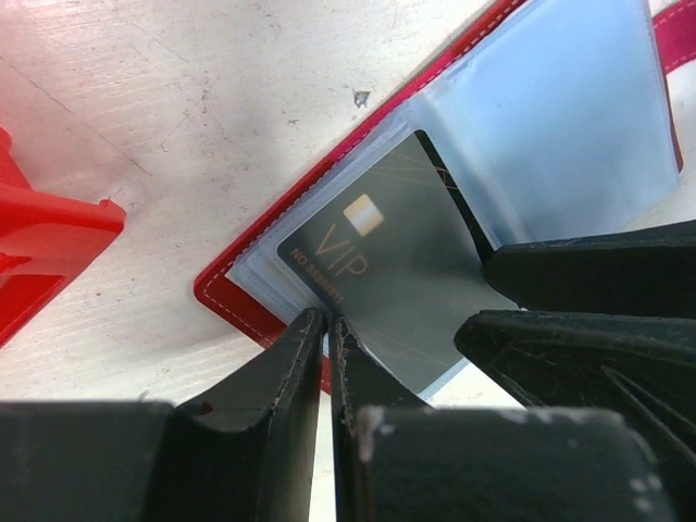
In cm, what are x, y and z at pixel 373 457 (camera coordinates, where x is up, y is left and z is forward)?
(-1.3, -0.2, 3.2)

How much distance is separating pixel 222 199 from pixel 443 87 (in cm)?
7.1

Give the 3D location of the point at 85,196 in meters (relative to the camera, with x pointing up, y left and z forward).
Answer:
(0.017, 0.068, 0.120)

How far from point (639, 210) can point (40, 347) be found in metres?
0.208

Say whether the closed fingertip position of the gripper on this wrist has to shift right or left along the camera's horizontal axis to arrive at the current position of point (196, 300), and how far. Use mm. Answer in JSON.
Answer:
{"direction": "left", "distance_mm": 40}

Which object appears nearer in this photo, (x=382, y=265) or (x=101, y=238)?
(x=101, y=238)

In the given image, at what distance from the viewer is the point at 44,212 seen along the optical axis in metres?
0.075

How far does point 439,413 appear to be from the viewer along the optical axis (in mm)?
33

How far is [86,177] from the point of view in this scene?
0.387ft

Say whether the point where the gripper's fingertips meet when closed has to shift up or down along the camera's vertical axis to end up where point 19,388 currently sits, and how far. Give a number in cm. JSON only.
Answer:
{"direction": "down", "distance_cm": 2.0}

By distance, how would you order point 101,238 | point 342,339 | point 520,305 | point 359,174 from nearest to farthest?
point 101,238
point 342,339
point 359,174
point 520,305

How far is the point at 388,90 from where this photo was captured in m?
0.134

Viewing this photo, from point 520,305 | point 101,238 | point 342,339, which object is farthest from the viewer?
point 520,305

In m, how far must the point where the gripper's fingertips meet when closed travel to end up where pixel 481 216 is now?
0.062

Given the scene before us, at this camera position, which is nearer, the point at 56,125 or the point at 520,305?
the point at 56,125

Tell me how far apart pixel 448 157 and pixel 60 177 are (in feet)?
0.353

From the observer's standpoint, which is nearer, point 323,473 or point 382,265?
point 382,265

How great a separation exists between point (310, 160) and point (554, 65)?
0.263 feet

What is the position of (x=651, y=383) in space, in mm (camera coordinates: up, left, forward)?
(-27, -66, 103)

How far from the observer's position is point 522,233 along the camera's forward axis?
164 millimetres

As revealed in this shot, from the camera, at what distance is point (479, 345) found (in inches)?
5.00

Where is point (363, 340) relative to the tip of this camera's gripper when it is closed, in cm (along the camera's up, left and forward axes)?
(-0.9, -1.3, 1.2)

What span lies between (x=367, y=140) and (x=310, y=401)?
7.5 centimetres

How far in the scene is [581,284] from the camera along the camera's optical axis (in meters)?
0.148

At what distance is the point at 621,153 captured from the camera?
0.540 ft

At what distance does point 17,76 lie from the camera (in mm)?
103

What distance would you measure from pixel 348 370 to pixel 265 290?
0.060 m
